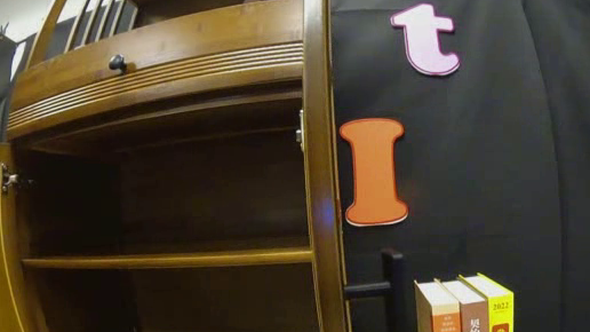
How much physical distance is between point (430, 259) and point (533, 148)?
1.603 ft

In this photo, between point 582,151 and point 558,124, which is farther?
point 558,124

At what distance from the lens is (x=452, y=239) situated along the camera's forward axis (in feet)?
3.015

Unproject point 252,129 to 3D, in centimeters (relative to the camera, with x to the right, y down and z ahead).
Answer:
(-9.3, -8.8, 77.7)

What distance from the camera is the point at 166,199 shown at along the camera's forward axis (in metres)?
0.889

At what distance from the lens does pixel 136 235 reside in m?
0.885

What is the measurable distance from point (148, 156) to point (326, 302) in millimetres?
865

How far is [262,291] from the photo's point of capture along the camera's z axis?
83.7 cm

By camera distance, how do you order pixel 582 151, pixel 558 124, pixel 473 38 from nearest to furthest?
pixel 582 151 < pixel 558 124 < pixel 473 38

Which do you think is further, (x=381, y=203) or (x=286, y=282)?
(x=381, y=203)

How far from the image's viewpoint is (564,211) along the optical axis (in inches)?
33.92

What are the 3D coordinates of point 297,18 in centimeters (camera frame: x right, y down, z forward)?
(-0.6, -23.0, 46.9)

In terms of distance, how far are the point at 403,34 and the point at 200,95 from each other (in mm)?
798

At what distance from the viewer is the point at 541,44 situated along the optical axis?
0.945 meters

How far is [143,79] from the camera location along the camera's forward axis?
495mm

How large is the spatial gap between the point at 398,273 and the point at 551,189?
973 millimetres

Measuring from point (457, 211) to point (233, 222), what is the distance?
0.602m

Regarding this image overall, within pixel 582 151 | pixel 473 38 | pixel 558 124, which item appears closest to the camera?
pixel 582 151

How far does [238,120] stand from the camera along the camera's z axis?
64.1 centimetres

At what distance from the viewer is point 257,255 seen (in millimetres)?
457

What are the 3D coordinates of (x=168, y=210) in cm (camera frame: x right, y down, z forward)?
(-32.5, 11.5, 88.5)

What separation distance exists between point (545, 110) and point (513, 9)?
1.429 feet
